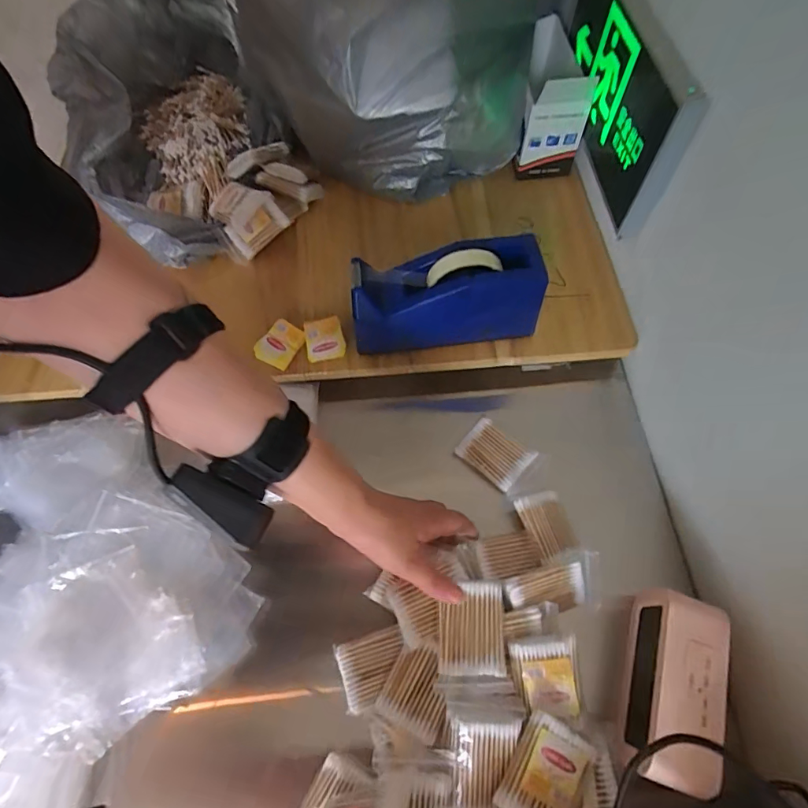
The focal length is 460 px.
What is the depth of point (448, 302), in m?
0.452
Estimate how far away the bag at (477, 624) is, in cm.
39.0
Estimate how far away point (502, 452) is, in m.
0.493
